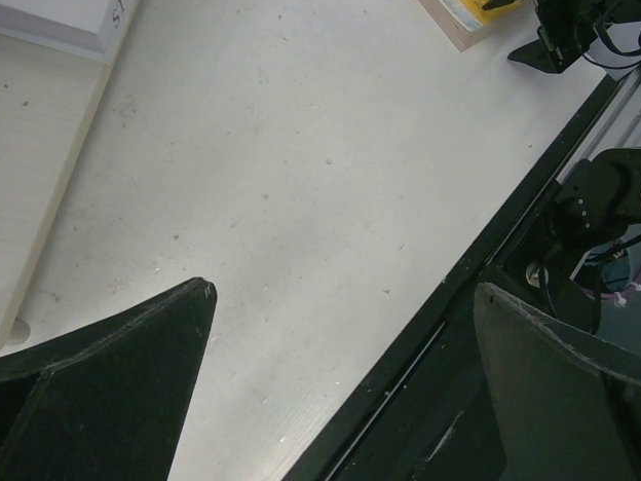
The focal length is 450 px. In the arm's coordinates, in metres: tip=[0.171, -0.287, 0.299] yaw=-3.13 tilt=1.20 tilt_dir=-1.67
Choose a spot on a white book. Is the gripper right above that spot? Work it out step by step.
White book: pixel (70, 19)
Where the gripper would land: (267, 346)
Offset right in the image ≈ -0.176 m
Offset up in the image ≈ 0.232 m
Image right, in the arm's axes = (cos(yaw), sin(yaw)) = (cos(-3.13), sin(-3.13)) = (-1.000, -0.012)
Image up, in the arm's axes = (-sin(yaw), cos(yaw)) = (0.012, -1.000)
Move = offset right · image right + offset up · image up = -0.176 · (-1.000, -0.012) + 0.232 · (0.012, -1.000) = (0.179, -0.230) m
Target = tip + move = (0.171, -0.287) + (0.179, -0.230) = (0.350, -0.517) m
Length of the move = √(0.179² + (-0.230)²) = 0.291 m
Lined up (within 0.02 m)? 0.291 ≥ 0.02, so no
